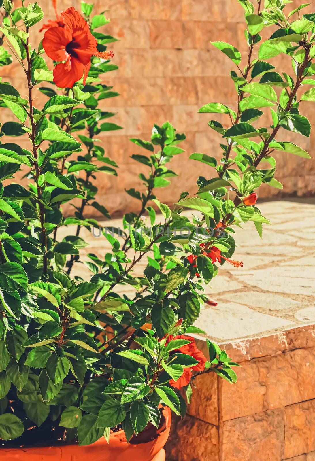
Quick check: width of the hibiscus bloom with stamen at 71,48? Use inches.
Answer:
4.6 in
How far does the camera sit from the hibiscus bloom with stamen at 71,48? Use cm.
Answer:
130.2 cm
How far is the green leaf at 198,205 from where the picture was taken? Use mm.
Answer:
1375 mm
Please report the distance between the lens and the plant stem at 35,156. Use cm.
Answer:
134.5 cm
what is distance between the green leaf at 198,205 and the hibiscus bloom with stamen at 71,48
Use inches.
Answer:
12.3 in
